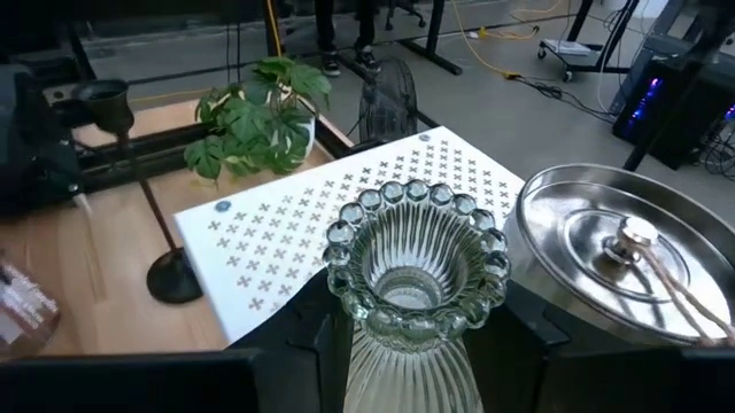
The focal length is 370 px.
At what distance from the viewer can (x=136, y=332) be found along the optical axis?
0.328 meters

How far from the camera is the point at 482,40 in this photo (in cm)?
337.2

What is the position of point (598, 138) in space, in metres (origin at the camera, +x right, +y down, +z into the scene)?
(1.406, -0.444, 2.302)

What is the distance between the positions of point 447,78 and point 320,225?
2.799m

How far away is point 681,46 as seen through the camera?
2.045 meters

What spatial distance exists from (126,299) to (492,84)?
2.828m

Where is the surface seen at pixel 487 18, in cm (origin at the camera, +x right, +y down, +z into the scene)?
(109.5, -183.8, 355.7)

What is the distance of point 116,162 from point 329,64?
7.737 feet

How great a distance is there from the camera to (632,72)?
7.656 feet

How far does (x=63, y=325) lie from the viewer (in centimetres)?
32.7

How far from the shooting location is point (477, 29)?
3378 mm

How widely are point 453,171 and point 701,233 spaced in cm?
14.8

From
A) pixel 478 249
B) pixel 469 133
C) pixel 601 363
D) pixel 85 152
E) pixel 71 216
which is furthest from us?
pixel 469 133

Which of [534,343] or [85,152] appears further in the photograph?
[85,152]

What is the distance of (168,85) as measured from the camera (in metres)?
2.344

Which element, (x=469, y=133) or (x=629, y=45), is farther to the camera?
(x=629, y=45)

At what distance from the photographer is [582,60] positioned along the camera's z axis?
9.292 ft
